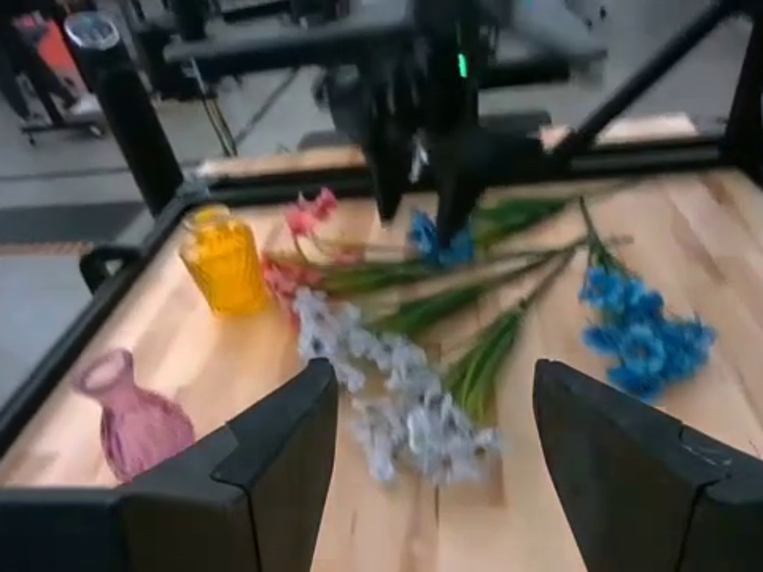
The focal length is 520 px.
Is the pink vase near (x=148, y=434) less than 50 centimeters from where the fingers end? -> Yes
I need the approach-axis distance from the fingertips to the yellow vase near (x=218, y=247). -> Approximately 380 millimeters.
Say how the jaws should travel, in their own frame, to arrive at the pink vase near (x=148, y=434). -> Go 175 millimeters to the left, 154 millimeters down and 195 millimeters forward.
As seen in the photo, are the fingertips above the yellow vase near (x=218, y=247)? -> No.
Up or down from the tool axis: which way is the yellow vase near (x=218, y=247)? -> You'd move down.
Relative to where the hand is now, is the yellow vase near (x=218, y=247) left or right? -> That's left.
